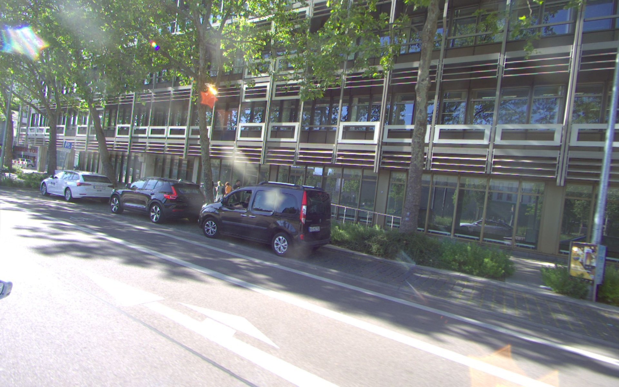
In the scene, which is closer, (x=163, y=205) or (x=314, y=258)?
(x=314, y=258)

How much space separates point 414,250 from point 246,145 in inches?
569

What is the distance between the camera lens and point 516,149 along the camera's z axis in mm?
13353

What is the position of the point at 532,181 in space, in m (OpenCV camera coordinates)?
(9.67, -0.87, 13.90)

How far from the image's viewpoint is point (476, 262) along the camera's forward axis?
8550 mm

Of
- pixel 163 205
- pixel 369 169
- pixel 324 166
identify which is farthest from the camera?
pixel 324 166

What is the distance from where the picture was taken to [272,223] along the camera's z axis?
8311 millimetres

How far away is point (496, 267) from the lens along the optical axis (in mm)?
8249

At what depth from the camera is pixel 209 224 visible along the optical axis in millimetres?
9649

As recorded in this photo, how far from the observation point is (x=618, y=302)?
7034mm

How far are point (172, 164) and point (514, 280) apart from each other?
1194 inches

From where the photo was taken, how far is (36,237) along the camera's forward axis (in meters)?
6.76

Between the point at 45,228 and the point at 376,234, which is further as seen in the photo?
the point at 376,234

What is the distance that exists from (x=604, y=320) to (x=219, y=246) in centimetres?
874

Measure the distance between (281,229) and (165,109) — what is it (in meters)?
23.9

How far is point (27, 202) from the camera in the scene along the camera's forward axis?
1311cm

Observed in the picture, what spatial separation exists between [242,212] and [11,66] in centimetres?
1625

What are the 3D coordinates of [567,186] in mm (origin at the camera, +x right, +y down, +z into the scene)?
(11017, -657, 13631)

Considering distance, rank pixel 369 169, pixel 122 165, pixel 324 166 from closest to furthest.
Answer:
pixel 369 169, pixel 324 166, pixel 122 165

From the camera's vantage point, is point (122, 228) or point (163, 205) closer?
point (122, 228)

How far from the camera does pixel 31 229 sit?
24.8 ft

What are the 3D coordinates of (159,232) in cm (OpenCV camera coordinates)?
(-472, 89, 990)

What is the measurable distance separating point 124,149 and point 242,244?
26.5 meters
